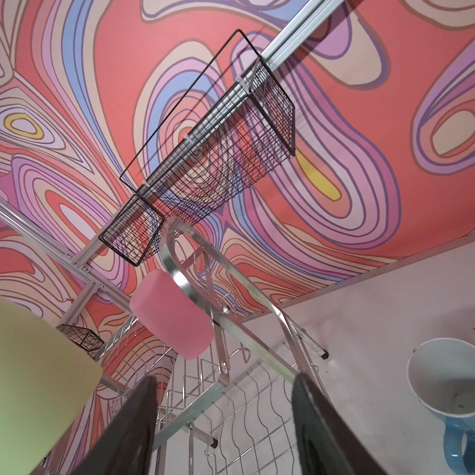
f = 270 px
Input: How long is a straight line from the fingertips to the blue mug located at 455,381? Report lengths in centimeters. Format: JSON
Output: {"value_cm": 40.8}
